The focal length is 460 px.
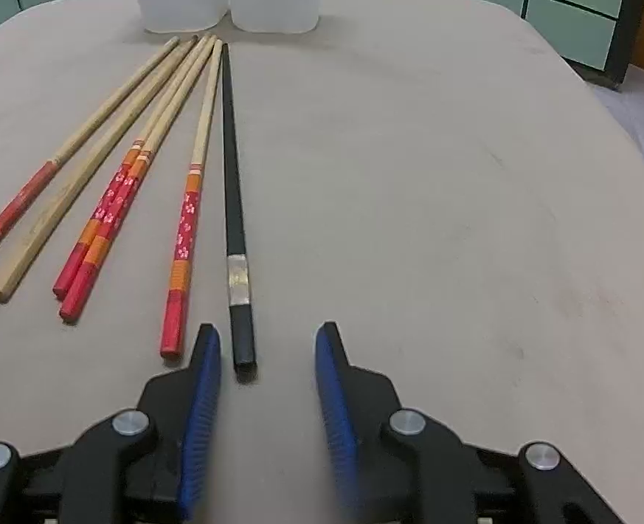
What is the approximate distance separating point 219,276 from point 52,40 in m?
0.320

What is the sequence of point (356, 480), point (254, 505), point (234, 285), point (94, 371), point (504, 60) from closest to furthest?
point (356, 480) → point (254, 505) → point (94, 371) → point (234, 285) → point (504, 60)

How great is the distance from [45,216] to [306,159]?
114mm

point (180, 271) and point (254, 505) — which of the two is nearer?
point (254, 505)

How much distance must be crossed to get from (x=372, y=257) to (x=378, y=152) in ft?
0.207

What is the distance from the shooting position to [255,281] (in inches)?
5.81

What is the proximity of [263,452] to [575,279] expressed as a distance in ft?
0.413

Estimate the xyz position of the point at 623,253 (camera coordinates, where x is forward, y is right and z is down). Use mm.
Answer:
(163, 130, -1)

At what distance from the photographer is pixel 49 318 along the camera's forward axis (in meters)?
0.131

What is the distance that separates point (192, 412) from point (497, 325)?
0.101 m

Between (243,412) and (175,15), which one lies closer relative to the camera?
(243,412)

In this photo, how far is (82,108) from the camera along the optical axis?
223 millimetres

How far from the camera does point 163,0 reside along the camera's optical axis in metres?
0.280

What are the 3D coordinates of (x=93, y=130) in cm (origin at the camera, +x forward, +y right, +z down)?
(20.7, -11.8, -6.8)

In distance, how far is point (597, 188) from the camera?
19.0 centimetres

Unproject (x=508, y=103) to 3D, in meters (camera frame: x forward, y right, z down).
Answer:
(0.239, 0.112, -0.090)

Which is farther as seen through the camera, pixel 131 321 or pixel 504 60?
pixel 504 60

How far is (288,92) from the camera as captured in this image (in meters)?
0.233

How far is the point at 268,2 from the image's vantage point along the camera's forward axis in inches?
10.99

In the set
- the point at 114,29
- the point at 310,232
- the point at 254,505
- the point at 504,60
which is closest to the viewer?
the point at 254,505

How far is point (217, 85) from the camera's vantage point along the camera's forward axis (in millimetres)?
238

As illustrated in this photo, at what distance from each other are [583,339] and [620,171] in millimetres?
122

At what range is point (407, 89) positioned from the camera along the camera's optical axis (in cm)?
24.1
